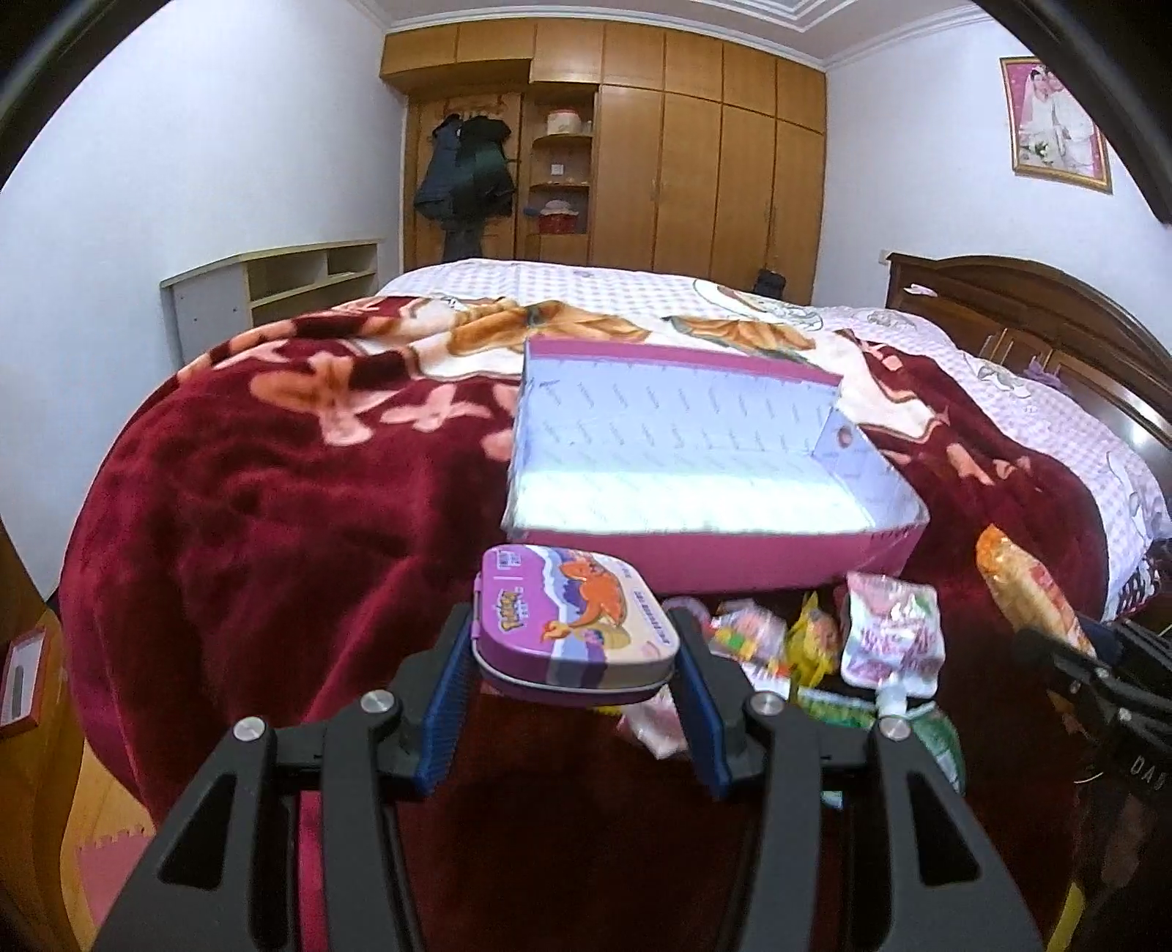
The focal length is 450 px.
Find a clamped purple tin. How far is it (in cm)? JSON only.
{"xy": [576, 623], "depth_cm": 10.0}
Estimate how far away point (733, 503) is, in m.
0.315
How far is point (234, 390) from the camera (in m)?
0.292
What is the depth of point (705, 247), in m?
2.521
